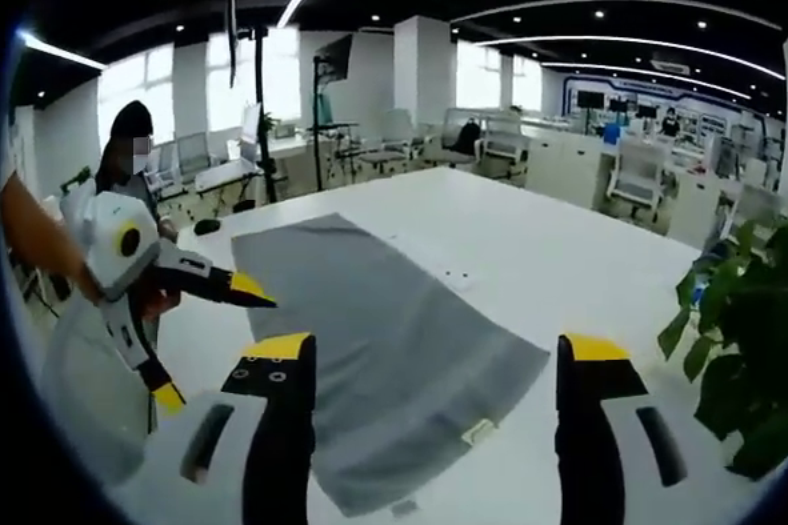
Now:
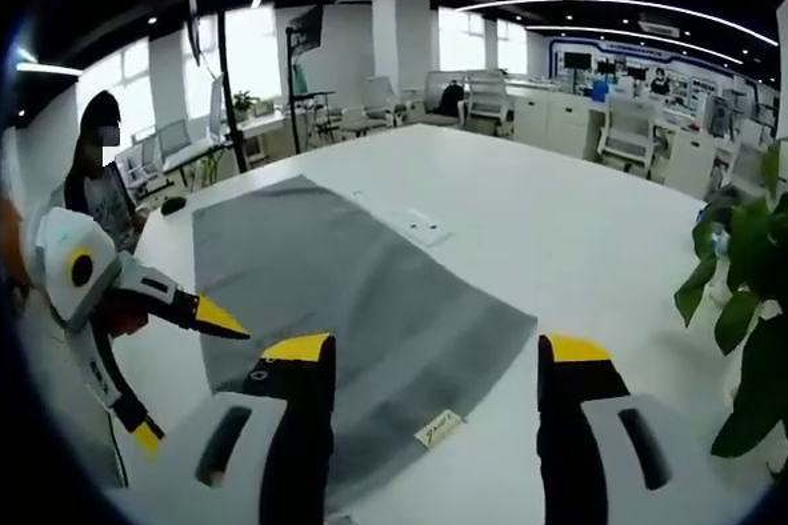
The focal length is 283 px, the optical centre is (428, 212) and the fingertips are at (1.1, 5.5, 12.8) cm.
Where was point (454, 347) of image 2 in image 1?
[486, 372]
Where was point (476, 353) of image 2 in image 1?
[504, 377]
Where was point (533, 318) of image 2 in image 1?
[547, 352]
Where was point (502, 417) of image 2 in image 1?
[524, 424]
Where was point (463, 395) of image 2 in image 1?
[495, 407]
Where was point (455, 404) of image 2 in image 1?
[489, 414]
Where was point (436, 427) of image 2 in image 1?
[477, 431]
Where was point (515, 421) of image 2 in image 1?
[535, 428]
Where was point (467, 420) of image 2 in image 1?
[499, 426]
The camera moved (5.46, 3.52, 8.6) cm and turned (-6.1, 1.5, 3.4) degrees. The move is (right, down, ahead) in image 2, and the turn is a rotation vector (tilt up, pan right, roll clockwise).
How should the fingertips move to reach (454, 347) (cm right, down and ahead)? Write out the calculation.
In image 1: (486, 372)
Lens distortion: too large to triangulate
Depth ~ 26.6 cm
Right of the camera ~ 2.6 cm
Down from the camera ~ 13.8 cm
Offset = (right, down, depth) - fingertips = (2.6, 13.8, 26.6) - (1.1, 5.5, 12.8) = (1.5, 8.3, 13.8) cm
Between the fingers? no
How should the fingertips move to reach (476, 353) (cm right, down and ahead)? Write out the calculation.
In image 1: (504, 377)
Lens distortion: too large to triangulate
Depth ~ 25.6 cm
Right of the camera ~ 4.8 cm
Down from the camera ~ 14.2 cm
Offset = (right, down, depth) - fingertips = (4.8, 14.2, 25.6) - (1.1, 5.5, 12.8) = (3.7, 8.7, 12.8) cm
Between the fingers? no
